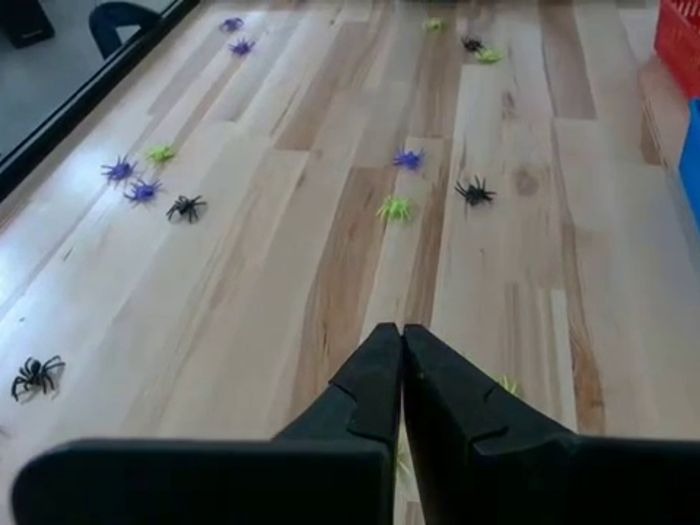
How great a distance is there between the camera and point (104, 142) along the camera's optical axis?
504mm

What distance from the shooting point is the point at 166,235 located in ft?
1.305

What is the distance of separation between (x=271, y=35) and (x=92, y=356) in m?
0.489

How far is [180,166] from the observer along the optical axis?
0.461 metres

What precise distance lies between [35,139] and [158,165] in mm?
151

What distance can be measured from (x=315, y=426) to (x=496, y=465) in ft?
0.075

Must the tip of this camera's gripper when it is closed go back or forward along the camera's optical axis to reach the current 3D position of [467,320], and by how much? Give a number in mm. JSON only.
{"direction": "forward", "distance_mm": 205}

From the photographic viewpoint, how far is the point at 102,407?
30.0cm

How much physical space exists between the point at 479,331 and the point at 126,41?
2.021 feet

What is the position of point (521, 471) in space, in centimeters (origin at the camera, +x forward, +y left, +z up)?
(4.5, -1.7, -2.0)

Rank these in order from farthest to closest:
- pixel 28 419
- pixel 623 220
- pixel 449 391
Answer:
1. pixel 623 220
2. pixel 28 419
3. pixel 449 391

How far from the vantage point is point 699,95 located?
1.405ft

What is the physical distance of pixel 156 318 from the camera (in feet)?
1.121

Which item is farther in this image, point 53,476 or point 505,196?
point 505,196

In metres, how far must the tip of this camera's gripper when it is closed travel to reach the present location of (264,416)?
0.200

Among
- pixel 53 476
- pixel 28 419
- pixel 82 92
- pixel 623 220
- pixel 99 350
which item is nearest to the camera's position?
pixel 53 476

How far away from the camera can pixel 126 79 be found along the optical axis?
0.595m

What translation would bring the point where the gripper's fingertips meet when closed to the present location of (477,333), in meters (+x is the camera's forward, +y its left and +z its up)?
(0.197, -0.071, -0.026)

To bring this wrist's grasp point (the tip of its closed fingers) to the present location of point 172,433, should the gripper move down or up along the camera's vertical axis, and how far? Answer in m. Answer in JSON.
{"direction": "down", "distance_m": 0.083}

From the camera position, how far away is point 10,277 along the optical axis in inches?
15.10

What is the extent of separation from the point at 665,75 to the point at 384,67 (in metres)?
0.300

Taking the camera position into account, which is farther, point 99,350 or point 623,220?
point 623,220

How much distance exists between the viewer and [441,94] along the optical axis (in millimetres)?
501

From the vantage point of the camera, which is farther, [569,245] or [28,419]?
[569,245]

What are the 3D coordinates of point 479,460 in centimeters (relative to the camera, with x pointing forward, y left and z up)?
(5.6, -1.5, -2.4)

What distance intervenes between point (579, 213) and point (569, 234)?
0.025m

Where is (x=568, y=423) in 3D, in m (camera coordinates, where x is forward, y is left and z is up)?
(0.262, -0.124, -0.091)
